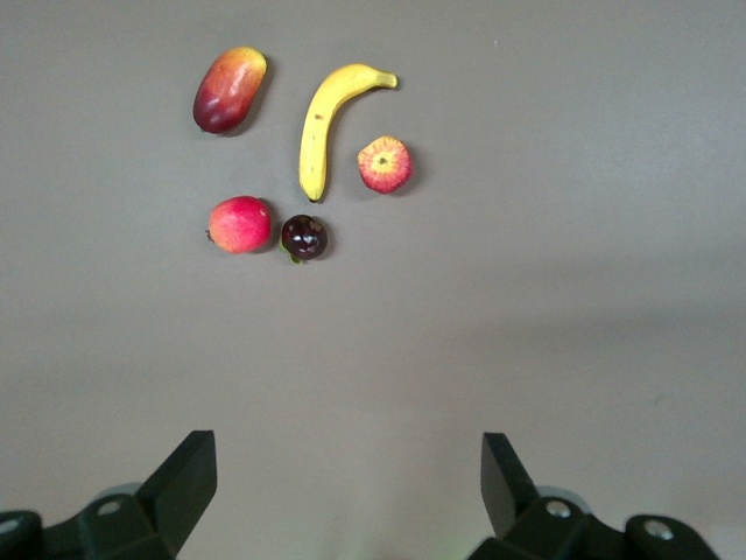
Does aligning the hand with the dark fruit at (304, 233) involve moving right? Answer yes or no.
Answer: no
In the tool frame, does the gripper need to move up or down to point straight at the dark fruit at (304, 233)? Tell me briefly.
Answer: Shift up.
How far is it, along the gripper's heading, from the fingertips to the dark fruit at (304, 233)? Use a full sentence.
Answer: Moving straight along its axis, the tool tip reaches the level of the dark fruit at (304, 233) after 42.8 cm.
